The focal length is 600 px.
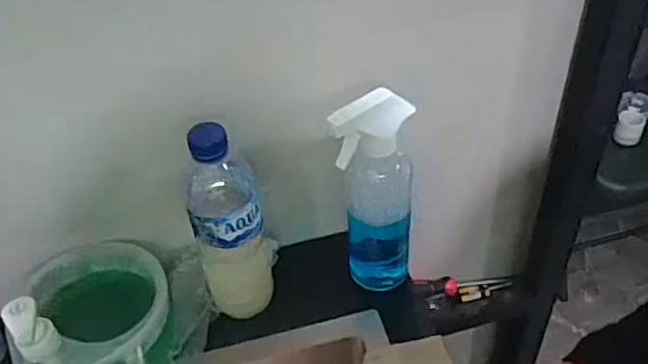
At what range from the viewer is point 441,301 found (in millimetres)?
842

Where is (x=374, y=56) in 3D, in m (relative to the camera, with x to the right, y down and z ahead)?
(0.052, -0.130, 0.619)

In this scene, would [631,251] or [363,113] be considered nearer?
[363,113]

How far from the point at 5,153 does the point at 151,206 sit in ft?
0.474

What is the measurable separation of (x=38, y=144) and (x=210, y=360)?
0.263 metres

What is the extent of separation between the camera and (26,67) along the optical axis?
1.679 feet

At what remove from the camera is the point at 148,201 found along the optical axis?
61.8 cm

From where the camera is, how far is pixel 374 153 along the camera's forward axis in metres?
0.517

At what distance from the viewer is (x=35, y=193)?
1.930 feet

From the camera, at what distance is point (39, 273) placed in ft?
1.915

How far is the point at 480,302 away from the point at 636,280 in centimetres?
124.0

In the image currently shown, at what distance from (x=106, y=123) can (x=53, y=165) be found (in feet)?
0.229

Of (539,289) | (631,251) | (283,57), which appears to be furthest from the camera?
(631,251)

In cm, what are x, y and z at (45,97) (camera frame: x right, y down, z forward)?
(-24.9, -7.6, 53.5)

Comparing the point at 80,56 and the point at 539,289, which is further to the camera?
the point at 539,289

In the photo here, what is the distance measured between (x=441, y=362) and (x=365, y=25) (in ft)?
1.081

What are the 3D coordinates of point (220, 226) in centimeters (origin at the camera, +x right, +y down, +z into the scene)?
(-8.9, 3.8, 51.3)

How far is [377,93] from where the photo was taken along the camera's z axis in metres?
0.490

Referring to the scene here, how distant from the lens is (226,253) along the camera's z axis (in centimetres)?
54.4

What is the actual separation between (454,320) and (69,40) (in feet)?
2.043

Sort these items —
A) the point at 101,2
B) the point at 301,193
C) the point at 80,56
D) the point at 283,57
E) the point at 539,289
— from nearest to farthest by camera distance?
the point at 101,2, the point at 80,56, the point at 283,57, the point at 301,193, the point at 539,289

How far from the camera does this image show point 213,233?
1.695ft

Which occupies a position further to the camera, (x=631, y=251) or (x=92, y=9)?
(x=631, y=251)
